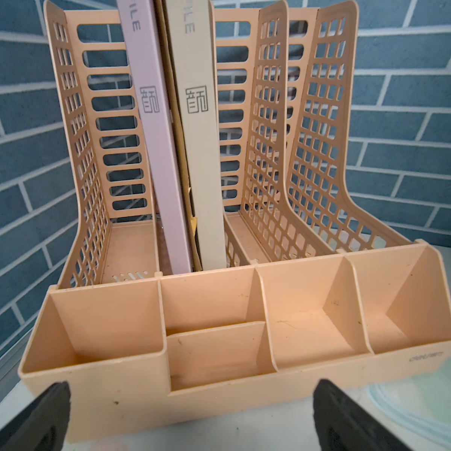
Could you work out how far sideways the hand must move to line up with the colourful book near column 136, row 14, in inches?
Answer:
1.1 in to the left
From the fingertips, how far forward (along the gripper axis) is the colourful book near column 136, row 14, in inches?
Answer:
Approx. 3.7 in
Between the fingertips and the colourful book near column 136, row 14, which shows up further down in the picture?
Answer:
The fingertips
